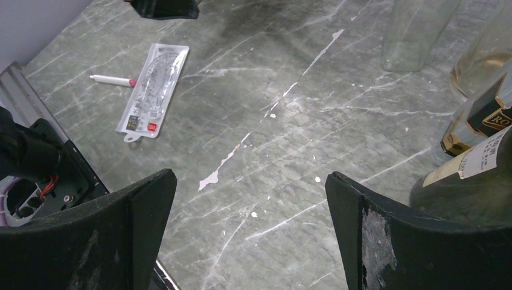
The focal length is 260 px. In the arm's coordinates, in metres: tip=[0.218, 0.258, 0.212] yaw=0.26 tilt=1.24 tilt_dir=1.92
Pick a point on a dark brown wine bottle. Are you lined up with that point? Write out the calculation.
Dark brown wine bottle: pixel (463, 193)
Spot straight below the gripper: (292, 212)
Error right in the image ≈ 0.136 m
Error up in the image ≈ -0.003 m
Image right, in the arm's axes = (cos(yaw), sin(yaw)) = (cos(0.26), sin(0.26)) = (0.966, 0.257)
Image up, in the arm's axes = (-sin(yaw), cos(yaw)) = (-0.257, 0.966)
Move = error right × image right + error up × image up = 0.136 × (0.966, 0.257) + (-0.003) × (-0.257, 0.966) = (0.132, 0.032) m
New position = tip + move = (0.218, 0.258) + (0.132, 0.032) = (0.350, 0.290) m
Distance to move = √(0.132² + 0.032²) = 0.136 m
Lined up (within 0.02 m)? 0.136 ≥ 0.02, so no
